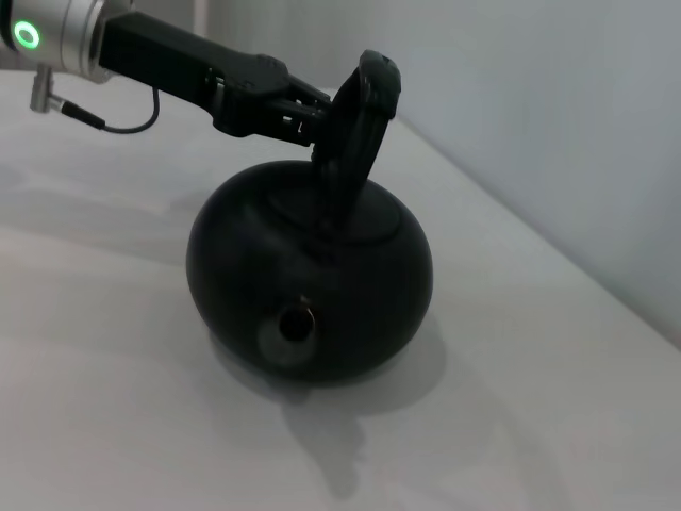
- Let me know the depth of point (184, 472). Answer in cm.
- Roughly 27.9 centimetres.
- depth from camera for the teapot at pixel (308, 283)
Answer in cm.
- Roughly 28.9 centimetres.
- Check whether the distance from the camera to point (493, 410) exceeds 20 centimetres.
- Yes.
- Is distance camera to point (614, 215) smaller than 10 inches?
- No.
